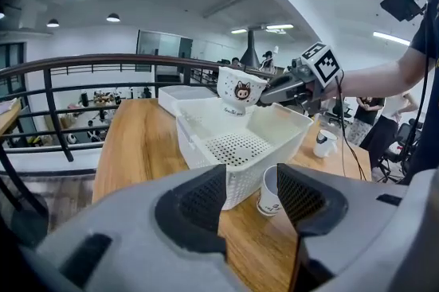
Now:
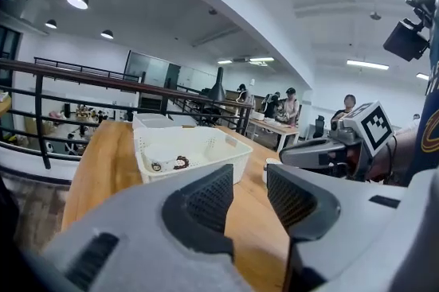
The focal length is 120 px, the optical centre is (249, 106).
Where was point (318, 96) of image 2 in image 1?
hidden
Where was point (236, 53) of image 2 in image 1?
[251, 21]
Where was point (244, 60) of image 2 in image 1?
[260, 27]
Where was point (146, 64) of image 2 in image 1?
[157, 41]
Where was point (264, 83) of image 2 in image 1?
[284, 52]
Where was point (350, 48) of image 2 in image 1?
[377, 18]
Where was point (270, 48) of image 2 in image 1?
[293, 11]
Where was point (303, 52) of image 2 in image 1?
[326, 19]
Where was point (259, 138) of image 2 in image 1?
hidden
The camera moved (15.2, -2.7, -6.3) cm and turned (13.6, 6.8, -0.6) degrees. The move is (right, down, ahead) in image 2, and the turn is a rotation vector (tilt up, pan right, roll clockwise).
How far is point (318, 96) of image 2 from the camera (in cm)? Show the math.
Match in image 1: hidden, so can't triangulate
Depth by eye ≈ 440.3 cm
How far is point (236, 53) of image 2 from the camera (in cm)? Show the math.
Match in image 1: (251, 21)
Lens distortion: too large to triangulate
Depth by eye ≈ 584.8 cm
